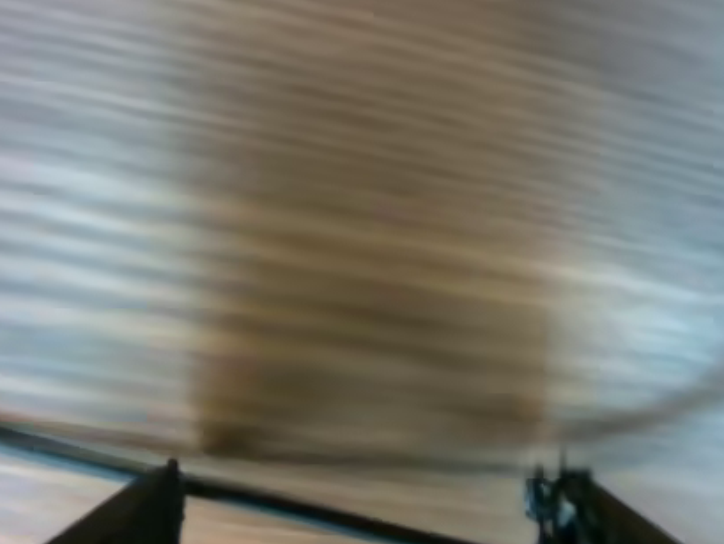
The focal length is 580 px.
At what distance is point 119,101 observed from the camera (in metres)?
0.065

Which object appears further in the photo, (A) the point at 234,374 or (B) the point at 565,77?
(A) the point at 234,374

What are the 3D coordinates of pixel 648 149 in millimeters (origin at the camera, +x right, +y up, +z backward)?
(33, 14, -66)

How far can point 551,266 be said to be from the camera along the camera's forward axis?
0.249 feet

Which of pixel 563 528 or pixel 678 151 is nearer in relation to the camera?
pixel 678 151

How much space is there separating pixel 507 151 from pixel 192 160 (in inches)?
1.46

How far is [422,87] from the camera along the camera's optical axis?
62 mm

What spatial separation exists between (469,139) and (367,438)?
5.6 centimetres

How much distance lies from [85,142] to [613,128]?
0.061 meters

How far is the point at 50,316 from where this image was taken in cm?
8.4

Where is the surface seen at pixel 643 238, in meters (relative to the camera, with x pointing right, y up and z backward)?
(0.036, 0.004, -0.073)

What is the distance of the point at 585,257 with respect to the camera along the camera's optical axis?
0.075 m

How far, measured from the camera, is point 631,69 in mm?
61

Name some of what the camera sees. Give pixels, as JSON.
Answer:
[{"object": "cable", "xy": [340, 521]}]

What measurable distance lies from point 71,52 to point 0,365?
0.181 ft

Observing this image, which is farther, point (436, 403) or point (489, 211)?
point (436, 403)

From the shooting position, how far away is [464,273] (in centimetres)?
7.7

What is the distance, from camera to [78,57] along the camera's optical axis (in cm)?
6.2
